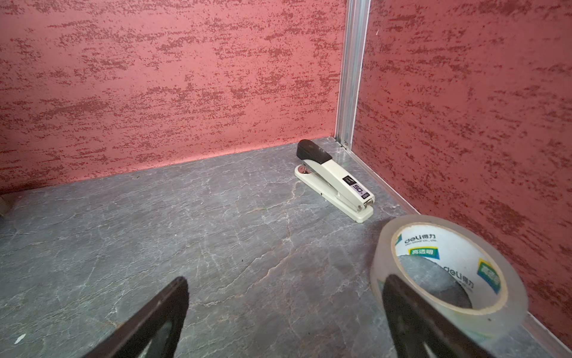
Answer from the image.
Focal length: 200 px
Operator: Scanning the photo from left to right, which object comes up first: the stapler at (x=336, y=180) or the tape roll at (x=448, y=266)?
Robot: the stapler
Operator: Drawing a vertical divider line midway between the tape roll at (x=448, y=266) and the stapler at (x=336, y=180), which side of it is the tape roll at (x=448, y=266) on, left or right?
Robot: right
